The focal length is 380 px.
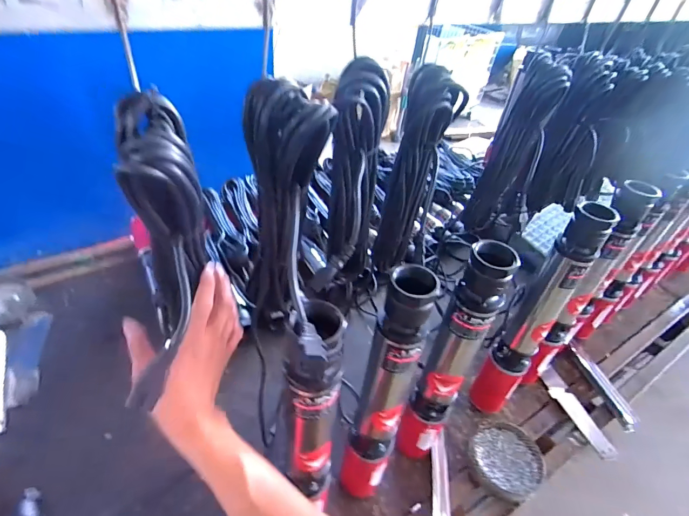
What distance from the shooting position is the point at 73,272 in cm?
107.4

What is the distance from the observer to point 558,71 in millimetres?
582

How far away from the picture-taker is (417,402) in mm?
696

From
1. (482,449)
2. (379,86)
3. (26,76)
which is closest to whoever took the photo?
(379,86)

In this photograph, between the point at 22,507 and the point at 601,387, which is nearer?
the point at 22,507

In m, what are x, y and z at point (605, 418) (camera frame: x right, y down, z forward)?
(0.645, 0.396, 0.945)

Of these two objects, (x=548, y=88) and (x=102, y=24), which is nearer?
(x=102, y=24)

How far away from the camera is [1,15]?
270 millimetres

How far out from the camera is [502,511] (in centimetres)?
75.5

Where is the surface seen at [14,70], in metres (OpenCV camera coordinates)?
(-1.664, -0.943, 1.925)

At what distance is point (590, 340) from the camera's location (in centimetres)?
113.2

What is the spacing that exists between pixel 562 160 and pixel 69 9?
3.003 ft

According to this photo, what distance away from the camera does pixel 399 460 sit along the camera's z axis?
0.80 m

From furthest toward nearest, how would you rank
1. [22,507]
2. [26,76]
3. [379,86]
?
[26,76]
[22,507]
[379,86]

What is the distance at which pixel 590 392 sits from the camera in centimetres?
102.7

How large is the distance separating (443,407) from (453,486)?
0.726 ft

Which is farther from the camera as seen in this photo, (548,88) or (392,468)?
(392,468)

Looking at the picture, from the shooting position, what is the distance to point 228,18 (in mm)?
353

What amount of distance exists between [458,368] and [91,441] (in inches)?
29.17

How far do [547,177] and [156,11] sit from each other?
33.23 inches

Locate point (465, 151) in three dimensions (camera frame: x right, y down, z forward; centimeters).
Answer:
(63.6, -55.9, 201.4)

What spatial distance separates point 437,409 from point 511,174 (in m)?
0.46

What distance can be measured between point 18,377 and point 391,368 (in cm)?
85.9
